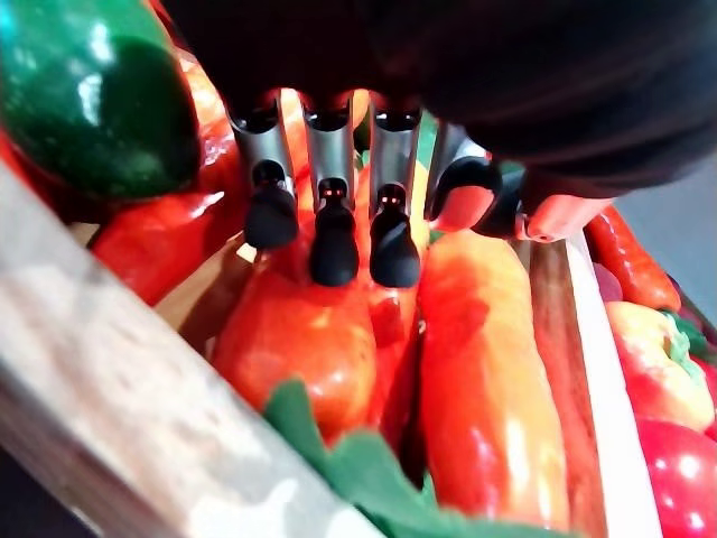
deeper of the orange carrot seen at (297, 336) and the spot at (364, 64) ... The orange carrot seen at (297, 336)
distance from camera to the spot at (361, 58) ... 2.6 in
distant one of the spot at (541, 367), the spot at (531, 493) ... The spot at (541, 367)
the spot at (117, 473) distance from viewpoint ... 2.4 in
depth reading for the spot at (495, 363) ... 4.5 in
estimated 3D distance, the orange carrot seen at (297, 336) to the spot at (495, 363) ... 2.6 in
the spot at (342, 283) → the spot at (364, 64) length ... 2.4 in
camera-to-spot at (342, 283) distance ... 4.3 in
